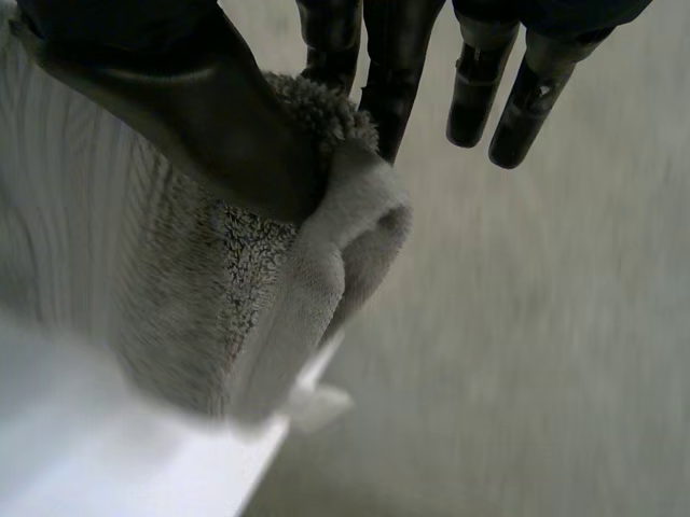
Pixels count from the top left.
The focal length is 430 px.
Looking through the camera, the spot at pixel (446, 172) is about 586 mm away.
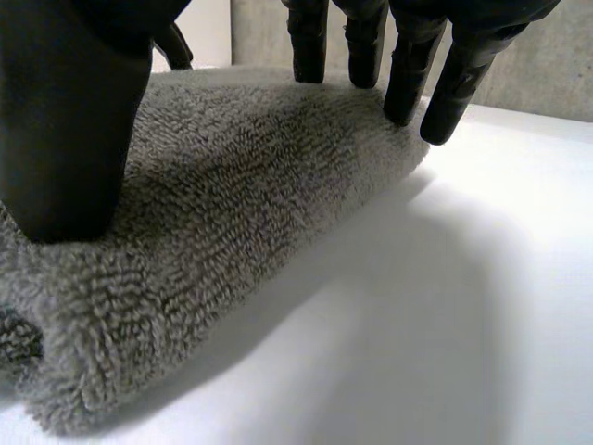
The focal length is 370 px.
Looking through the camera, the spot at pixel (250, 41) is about 823 mm away.
